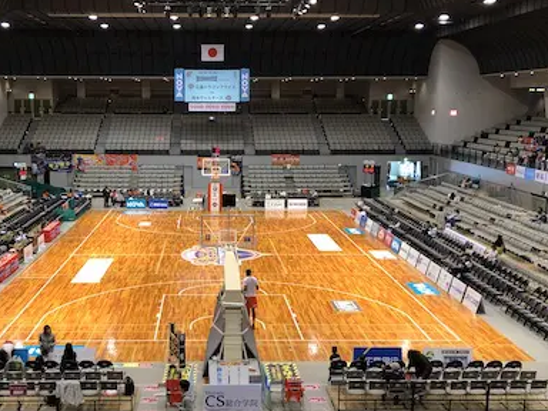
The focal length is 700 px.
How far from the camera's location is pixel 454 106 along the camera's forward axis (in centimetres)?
4824

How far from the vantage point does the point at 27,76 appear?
47.9 meters

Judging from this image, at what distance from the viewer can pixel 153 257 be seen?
29179mm

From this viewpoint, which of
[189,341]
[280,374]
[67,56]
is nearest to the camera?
[280,374]

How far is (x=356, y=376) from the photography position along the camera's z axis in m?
14.8

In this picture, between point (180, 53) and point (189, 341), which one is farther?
point (180, 53)

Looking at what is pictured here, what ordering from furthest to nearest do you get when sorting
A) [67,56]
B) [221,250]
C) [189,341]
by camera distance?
[67,56]
[221,250]
[189,341]

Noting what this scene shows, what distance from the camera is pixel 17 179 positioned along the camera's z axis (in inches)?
1835

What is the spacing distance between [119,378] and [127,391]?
14.7 inches

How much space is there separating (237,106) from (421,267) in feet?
98.4

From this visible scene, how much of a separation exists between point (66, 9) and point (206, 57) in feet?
43.9

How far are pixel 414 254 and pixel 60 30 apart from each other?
95.7 ft

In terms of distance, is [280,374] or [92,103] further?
[92,103]

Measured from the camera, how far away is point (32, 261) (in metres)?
27.9

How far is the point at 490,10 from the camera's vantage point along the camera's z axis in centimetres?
3794

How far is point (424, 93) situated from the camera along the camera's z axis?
170 ft

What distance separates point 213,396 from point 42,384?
3484 millimetres

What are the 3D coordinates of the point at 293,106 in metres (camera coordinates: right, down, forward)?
(1.45, -7.71, 55.09)

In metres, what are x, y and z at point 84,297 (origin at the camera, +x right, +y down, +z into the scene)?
(-6.30, 3.07, 22.88)

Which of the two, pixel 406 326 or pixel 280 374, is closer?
pixel 280 374

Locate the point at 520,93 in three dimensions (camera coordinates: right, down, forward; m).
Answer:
(16.17, -7.39, 48.25)

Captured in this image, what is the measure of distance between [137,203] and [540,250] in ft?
79.0

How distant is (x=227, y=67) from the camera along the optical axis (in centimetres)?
4916
